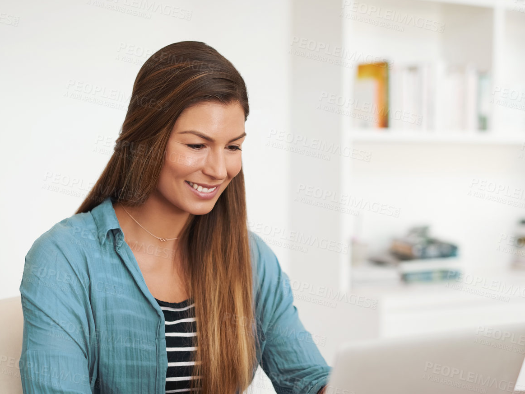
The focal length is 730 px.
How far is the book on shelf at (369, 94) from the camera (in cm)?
275.4
